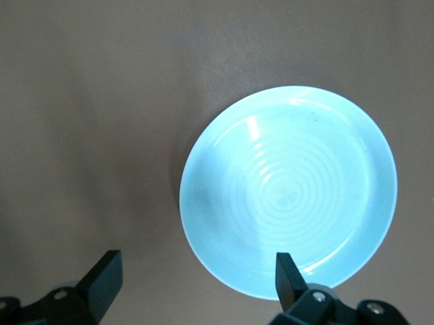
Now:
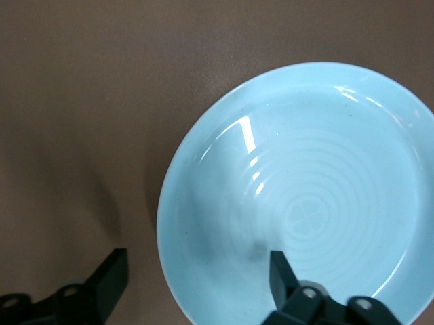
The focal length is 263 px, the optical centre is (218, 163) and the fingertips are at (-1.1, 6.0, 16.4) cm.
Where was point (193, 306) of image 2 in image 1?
[206, 258]
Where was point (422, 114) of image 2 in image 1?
[365, 119]
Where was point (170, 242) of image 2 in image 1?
[189, 213]
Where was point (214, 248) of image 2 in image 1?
[219, 217]
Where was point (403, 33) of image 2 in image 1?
[353, 59]
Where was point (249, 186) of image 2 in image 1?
[243, 172]
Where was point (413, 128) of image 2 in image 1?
[360, 128]
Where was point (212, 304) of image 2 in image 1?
[219, 257]
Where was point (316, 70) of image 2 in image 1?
[289, 91]
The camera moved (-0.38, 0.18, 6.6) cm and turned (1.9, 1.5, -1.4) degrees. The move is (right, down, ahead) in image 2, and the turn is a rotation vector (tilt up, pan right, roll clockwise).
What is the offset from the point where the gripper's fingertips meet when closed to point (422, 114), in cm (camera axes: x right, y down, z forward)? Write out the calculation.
In image 1: (365, 119)
Lens distortion: small
With the camera's turn undone = (365, 119) rotated by (-1.9, -1.5, 1.4) degrees = (356, 132)
Shift in x = 356 - 422 = -66 px
Pixels from centre = 356 - 218 = 138 px
Depth = (focal length * move right - pixels from centre * move ahead) / shift = (263 * (-0.38) - 138 * 6.6) / (-66) = (-99.94 - 910.8) / (-66) = -1010.74 / (-66) = 15.3 cm
Right of the camera = (x - centre x) * depth / focal length = (422 - 218) * 15.3 / 263 = 11.9 cm
Down from the camera = (y - centre y) * depth / focal length = (114 - 163) * 15.3 / 263 = -2.9 cm
Offset = (right, down, depth) - fingertips = (11.9, -2.9, 15.3) - (-1.1, 6.0, 16.4) = (13.0, -8.9, -1.1) cm
Is that point where the fingertips would close? no
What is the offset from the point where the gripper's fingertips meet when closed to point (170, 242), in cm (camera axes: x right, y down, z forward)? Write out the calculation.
In image 1: (189, 213)
Lens distortion: small
With the camera's turn undone = (189, 213) rotated by (-1.9, -1.5, 1.4) degrees = (180, 221)
Shift in y = 221 - 242 = -21 px
Pixels from centre = 221 - 163 = 58 px
Depth = (focal length * move down - pixels from centre * move ahead) / shift = (263 * 0.18 - 58 * 6.6) / (-21) = (47.34 - 382.8) / (-21) = -335.46 / (-21) = 16.0 cm
Right of the camera = (x - centre x) * depth / focal length = (170 - 218) * 16.0 / 263 = -2.9 cm
Down from the camera = (y - centre y) * depth / focal length = (242 - 163) * 16.0 / 263 = 4.8 cm
Offset = (right, down, depth) - fingertips = (-2.9, 4.8, 16.0) - (-1.1, 6.0, 16.4) = (-1.8, -1.2, -0.4) cm
Is that point where the fingertips would close? maybe
